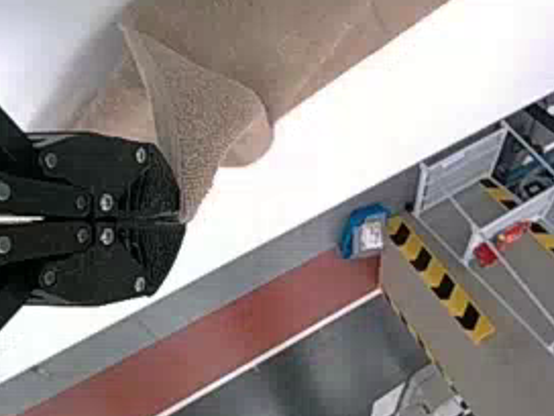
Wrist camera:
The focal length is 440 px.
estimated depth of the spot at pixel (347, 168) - 1.8 feet.
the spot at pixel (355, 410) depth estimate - 19.2 feet.
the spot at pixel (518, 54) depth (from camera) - 1.8 feet.
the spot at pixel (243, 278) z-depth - 7.2 feet.
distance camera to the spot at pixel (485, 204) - 7.8 feet.
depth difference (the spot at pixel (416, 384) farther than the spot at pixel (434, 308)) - 13.5 feet.
